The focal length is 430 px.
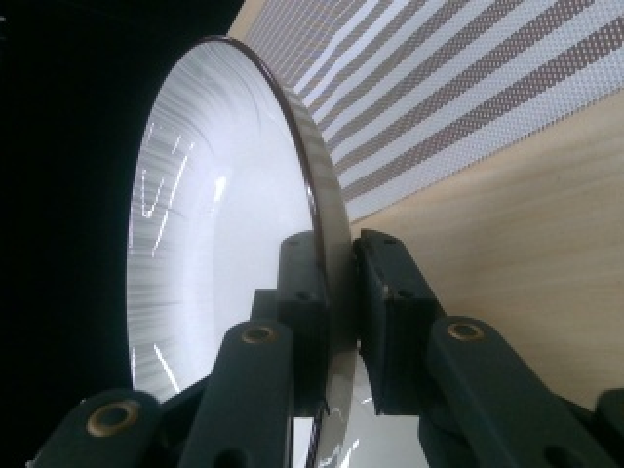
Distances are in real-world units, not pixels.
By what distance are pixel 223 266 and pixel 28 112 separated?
141.0cm

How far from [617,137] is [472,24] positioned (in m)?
0.096

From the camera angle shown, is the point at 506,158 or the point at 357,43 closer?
the point at 506,158

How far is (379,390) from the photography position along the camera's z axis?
0.261ft

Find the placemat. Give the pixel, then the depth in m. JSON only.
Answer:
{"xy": [472, 88], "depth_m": 0.209}

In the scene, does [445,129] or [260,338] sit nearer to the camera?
[260,338]

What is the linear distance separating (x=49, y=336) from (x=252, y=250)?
4.330 ft

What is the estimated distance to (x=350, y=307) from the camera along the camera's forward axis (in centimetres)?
9.2

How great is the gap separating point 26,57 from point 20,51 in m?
0.021

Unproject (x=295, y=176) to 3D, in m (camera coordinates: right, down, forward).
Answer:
(-0.007, -0.022, 0.165)

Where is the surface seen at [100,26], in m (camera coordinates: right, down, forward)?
(-0.681, -0.668, 1.334)

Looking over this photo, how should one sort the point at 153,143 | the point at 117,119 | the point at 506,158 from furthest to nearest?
the point at 117,119 → the point at 153,143 → the point at 506,158

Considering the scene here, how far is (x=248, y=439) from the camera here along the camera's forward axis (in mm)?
49

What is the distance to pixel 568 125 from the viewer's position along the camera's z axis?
168 millimetres

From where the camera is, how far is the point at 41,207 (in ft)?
4.163

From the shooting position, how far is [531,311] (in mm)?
173

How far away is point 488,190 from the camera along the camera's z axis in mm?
197

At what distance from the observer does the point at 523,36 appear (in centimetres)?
18.7
